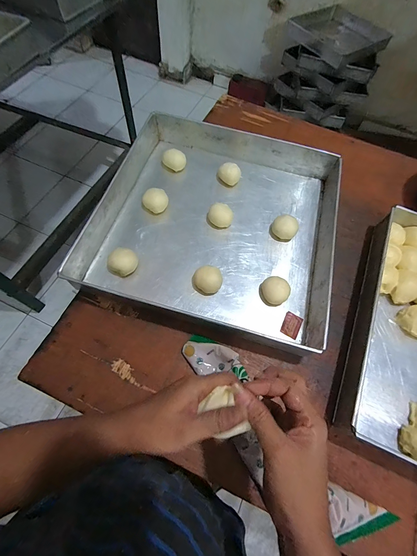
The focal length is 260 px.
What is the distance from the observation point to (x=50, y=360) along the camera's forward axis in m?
0.410

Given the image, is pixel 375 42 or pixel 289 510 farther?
pixel 375 42

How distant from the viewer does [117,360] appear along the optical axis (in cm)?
41.1

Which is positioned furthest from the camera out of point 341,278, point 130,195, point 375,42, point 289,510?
point 375,42

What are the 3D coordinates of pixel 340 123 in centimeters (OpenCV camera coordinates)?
(92.8, -109.0, 186.3)

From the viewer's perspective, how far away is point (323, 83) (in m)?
1.567

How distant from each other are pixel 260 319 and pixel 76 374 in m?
0.304

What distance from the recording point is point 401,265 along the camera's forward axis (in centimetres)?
48.9

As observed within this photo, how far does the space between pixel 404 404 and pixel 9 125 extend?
239.4 cm

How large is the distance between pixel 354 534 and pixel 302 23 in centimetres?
275.2

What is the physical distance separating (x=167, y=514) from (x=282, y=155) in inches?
24.94

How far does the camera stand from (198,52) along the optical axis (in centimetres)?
224.2

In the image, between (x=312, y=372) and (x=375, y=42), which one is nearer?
(x=312, y=372)

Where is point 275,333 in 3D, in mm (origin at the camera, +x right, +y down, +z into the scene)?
(111, 93, 442)

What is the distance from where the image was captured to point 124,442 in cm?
22.5

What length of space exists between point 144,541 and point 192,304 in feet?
0.954

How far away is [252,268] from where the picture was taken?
49.4 centimetres

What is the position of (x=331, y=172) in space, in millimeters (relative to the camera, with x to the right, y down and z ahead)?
(264, -227, 568)

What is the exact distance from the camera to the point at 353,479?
366 mm

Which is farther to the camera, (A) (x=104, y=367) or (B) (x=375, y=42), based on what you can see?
(B) (x=375, y=42)

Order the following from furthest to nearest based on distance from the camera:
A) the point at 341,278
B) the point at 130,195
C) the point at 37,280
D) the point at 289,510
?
the point at 37,280 → the point at 130,195 → the point at 341,278 → the point at 289,510

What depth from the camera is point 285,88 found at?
178.6 cm

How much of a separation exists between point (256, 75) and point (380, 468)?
286.1 cm
